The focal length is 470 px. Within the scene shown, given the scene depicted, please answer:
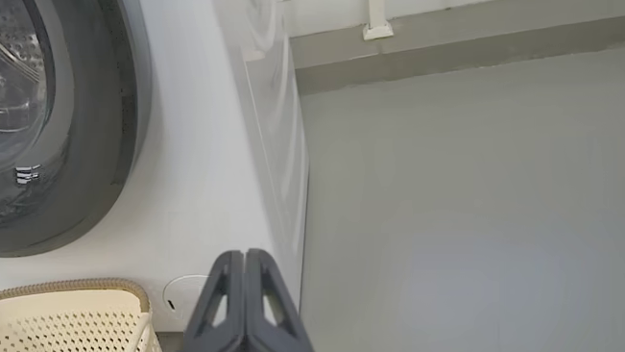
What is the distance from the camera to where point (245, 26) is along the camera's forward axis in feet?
1.464

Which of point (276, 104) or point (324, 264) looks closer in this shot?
point (276, 104)

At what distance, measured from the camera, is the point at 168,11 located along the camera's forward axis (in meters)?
0.364

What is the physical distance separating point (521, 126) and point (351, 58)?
406 mm

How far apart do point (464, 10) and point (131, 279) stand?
108.7 centimetres

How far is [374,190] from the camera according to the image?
0.855 m

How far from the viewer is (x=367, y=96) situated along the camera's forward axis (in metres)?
1.196

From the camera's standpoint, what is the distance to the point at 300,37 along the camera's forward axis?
1.199m

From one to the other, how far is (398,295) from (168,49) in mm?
434

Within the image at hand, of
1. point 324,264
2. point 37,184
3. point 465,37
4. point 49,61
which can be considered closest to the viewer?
point 49,61

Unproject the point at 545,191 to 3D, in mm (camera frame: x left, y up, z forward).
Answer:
(-350, -25, 784)

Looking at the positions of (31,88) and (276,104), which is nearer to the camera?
(31,88)

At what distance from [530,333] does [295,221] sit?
0.295m

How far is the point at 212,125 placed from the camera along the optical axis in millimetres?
421

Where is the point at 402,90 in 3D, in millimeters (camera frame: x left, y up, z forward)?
(-213, 202, 1193)

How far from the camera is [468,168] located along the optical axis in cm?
86.8

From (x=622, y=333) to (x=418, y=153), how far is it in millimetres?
458

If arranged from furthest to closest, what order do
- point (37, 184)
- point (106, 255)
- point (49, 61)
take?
point (106, 255), point (37, 184), point (49, 61)

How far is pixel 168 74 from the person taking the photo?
393mm

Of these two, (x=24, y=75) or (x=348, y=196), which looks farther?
(x=348, y=196)

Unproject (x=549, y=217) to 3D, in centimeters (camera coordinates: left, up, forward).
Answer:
(-33.2, -6.0, 73.1)

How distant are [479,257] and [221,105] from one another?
17.30 inches

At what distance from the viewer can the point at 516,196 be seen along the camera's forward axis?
2.580 ft
